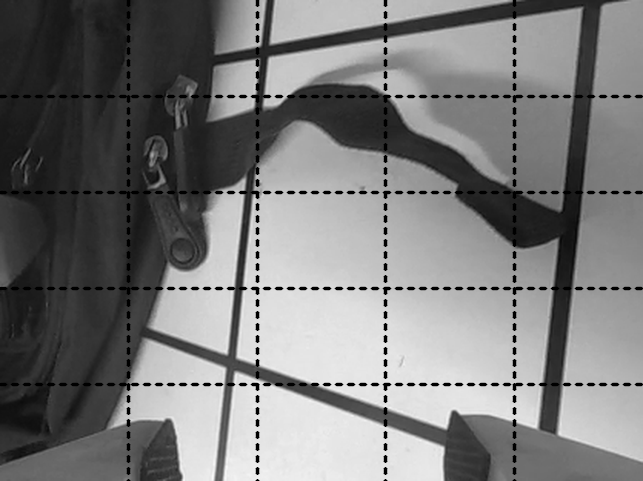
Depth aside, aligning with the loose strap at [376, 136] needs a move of 0.018 m right and 0.023 m up.
